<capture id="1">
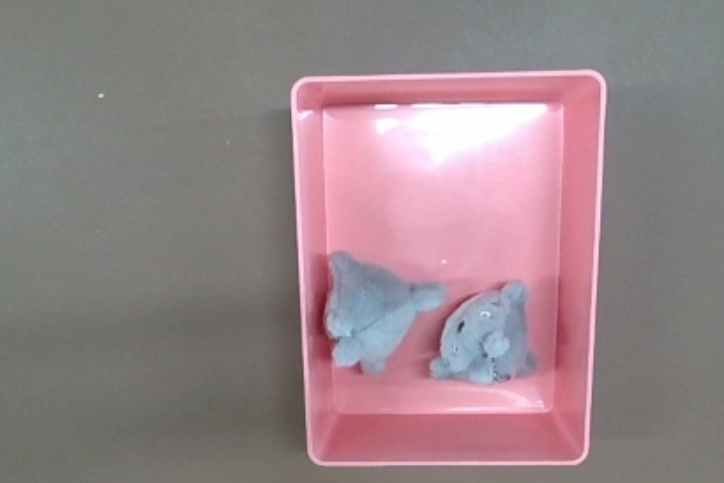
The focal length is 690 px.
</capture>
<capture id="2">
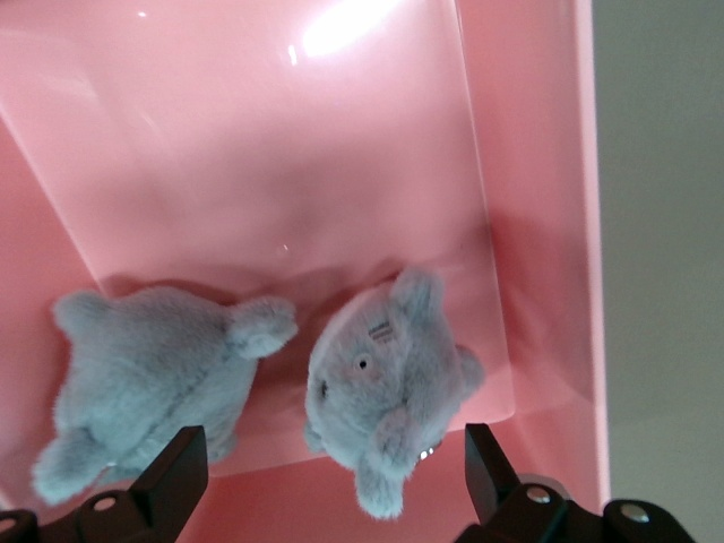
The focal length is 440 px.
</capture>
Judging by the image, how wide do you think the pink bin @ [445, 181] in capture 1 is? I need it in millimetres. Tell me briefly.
About 248 mm.
